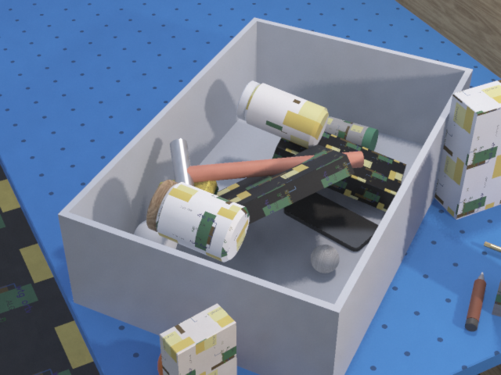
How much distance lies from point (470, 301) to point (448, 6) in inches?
30.96

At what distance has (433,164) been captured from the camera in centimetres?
135.4

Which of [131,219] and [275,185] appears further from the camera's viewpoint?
[131,219]

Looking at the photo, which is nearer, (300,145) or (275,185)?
(275,185)

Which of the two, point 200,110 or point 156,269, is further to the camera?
point 200,110

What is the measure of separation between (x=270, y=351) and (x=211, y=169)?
29.9 centimetres

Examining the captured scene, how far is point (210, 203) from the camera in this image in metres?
1.150

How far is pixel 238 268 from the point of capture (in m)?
1.326

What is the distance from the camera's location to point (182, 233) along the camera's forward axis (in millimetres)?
1151

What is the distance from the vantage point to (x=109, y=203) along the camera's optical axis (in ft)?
4.154

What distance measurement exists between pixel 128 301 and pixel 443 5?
100.6cm

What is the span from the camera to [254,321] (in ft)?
3.651

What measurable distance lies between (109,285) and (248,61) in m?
0.560

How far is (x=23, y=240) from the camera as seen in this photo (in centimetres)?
250.0

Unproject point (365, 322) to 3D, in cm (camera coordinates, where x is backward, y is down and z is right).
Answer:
(-120.5, 18.5, 15.7)

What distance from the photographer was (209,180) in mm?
1302

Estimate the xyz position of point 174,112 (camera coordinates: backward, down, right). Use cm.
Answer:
(-137.7, -11.8, -11.8)
